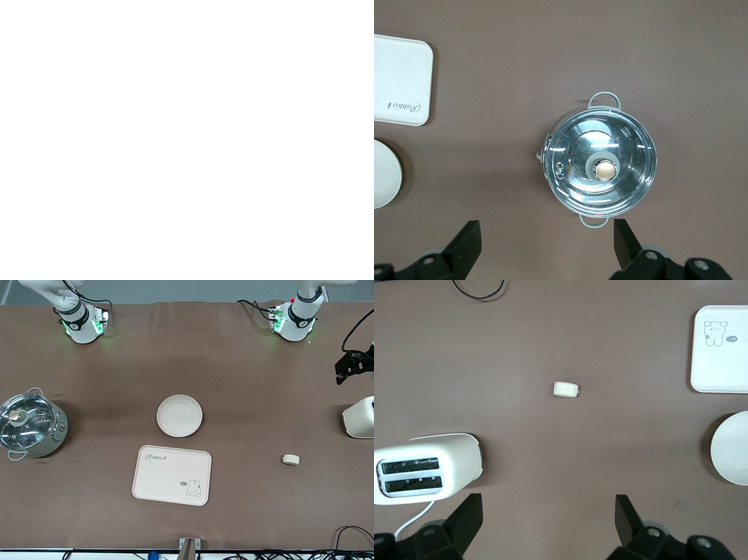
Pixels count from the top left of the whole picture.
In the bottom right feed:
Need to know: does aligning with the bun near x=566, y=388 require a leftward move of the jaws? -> Nope.
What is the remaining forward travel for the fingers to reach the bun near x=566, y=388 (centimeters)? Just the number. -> 43.3
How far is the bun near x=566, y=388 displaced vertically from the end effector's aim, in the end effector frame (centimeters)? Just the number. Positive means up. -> 11.2
